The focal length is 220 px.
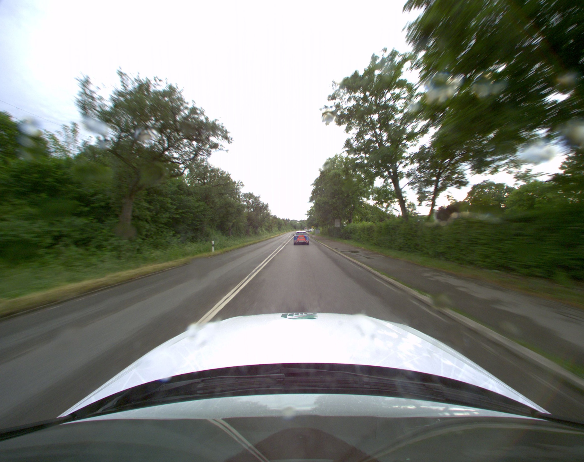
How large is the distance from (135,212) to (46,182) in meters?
3.96

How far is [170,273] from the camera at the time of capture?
339 inches

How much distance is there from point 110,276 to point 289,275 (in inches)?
233

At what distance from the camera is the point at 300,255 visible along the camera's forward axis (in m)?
13.1

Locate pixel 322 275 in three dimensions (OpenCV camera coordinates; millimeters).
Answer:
(875, 1487, 7279)

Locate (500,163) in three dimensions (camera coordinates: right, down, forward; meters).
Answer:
(11.48, -3.65, 12.26)

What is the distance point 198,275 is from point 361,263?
21.3 ft

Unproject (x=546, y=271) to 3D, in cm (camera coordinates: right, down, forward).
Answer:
(637, 104, 556)

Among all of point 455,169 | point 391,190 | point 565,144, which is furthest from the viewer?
point 391,190

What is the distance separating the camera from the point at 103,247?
1101 centimetres

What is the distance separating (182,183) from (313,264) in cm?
1620

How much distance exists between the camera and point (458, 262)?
8.76 metres

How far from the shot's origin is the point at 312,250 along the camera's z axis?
1606 centimetres

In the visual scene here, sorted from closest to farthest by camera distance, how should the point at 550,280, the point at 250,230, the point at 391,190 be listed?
the point at 550,280 → the point at 391,190 → the point at 250,230

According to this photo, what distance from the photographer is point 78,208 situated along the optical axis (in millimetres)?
11066

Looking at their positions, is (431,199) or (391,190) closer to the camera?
(431,199)

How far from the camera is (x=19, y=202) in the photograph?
9618 millimetres

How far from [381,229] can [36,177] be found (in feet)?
65.9

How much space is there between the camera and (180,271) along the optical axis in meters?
9.13

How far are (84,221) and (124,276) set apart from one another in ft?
18.6

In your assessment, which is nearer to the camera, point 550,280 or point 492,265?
point 550,280

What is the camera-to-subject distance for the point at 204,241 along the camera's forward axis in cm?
2100

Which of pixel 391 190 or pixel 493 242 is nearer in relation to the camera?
pixel 493 242
